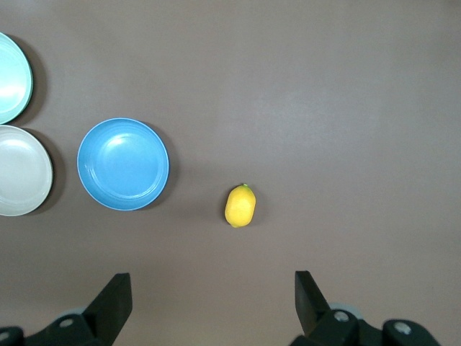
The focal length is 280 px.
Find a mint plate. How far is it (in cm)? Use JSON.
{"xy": [11, 76], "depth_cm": 59.6}
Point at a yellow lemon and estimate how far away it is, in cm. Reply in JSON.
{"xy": [240, 206], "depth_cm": 55.4}
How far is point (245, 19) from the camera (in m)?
0.57
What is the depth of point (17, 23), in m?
0.59
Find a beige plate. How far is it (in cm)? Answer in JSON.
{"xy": [22, 169], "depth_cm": 62.3}
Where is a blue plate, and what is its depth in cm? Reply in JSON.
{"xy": [122, 165], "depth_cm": 61.5}
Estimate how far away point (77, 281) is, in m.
0.67
